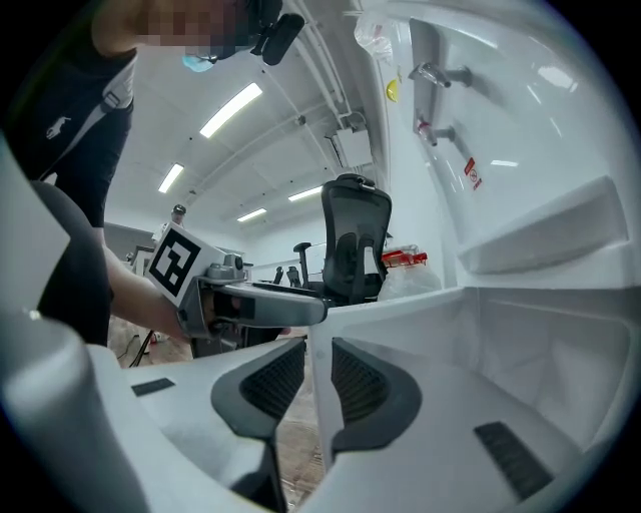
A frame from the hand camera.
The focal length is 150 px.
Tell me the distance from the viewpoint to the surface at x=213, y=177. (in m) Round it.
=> 3.03 m.
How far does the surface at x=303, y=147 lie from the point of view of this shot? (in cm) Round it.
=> 277 cm.
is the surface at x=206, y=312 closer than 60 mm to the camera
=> No.
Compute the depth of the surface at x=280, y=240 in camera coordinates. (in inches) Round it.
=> 201 in.
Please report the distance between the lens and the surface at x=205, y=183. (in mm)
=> 3134 mm.
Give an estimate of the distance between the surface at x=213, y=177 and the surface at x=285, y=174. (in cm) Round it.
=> 184 cm.
